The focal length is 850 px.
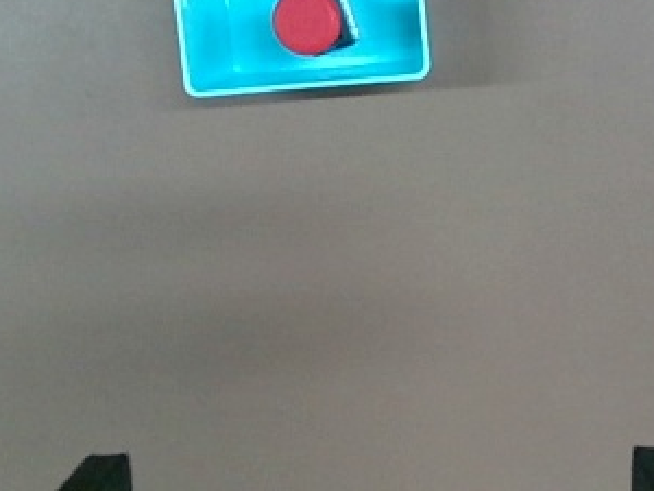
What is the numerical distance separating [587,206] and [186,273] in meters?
0.276

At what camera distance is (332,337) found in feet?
1.953

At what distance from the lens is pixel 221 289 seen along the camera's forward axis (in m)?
0.601

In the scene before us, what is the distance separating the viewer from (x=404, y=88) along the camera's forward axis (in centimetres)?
54.5

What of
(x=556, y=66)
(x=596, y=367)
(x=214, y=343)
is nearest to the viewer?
(x=556, y=66)

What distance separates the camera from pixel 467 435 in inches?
23.43

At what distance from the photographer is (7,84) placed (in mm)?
593

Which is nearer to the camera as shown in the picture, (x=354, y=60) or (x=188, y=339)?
(x=354, y=60)

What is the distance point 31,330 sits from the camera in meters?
0.634

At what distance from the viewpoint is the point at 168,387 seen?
0.626 meters

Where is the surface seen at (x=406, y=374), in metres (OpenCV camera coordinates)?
(0.056, 0.087, 0.592)

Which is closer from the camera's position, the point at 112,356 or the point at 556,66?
the point at 556,66

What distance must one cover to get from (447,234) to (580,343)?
117 mm

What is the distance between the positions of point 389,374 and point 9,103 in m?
0.317

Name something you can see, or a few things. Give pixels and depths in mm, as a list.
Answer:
- cyan box (206, 9): 524 mm

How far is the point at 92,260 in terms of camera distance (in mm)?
613

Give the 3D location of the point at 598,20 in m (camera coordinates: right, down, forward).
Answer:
(0.173, -0.143, 0.512)

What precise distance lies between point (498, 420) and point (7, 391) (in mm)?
349
